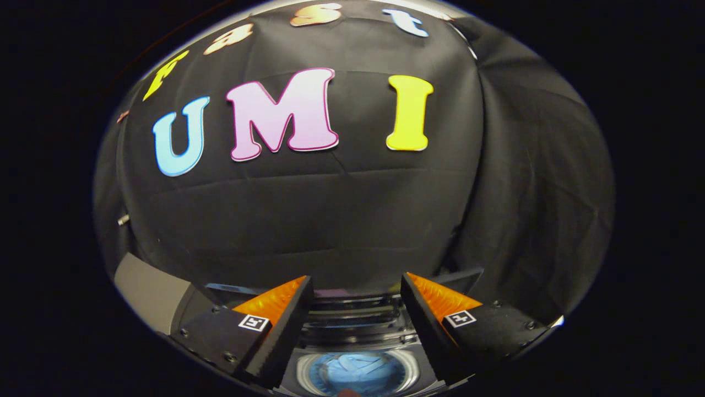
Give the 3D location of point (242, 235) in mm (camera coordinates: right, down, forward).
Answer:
(-464, 138, 616)

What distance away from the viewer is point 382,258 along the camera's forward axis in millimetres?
760

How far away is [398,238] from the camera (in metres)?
0.736

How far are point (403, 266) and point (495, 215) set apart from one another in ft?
1.662

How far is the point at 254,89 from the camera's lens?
38.6cm

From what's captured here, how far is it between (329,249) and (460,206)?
0.608m

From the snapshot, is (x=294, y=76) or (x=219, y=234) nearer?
(x=294, y=76)

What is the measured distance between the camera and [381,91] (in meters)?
0.457

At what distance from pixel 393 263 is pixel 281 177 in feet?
2.090

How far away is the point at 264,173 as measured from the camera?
0.533m

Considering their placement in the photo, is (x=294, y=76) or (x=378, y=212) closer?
(x=294, y=76)

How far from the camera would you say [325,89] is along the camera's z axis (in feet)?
1.425

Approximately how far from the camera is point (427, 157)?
589mm

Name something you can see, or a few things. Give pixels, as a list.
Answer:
- washing machine (358, 331)
- small metal fitting (123, 220)

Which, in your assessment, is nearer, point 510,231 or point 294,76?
point 294,76

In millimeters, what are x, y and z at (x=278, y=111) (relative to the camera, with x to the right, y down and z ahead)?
(-239, -332, 447)

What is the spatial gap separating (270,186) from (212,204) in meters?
0.280

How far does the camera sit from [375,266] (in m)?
0.779
